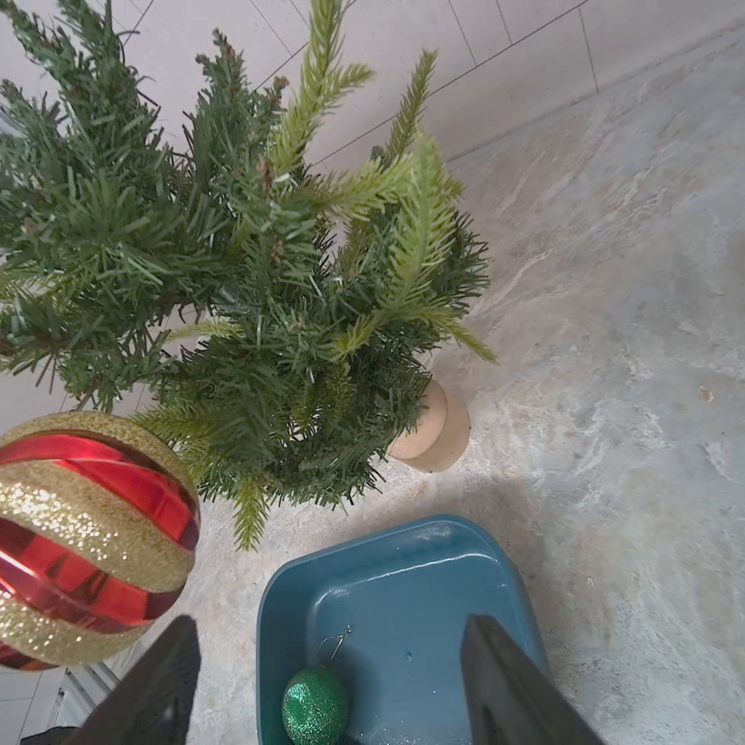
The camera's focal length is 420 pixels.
depth of the red-and-gold ornament at (63, 526): 13.1 centimetres.
the green glitter ball at (316, 696) side-to-side offset: Left: 1.2 centimetres.
depth at the green glitter ball at (316, 696): 35.7 centimetres.
the red-and-gold ornament at (63, 526) horizontal side vs hand: Left.
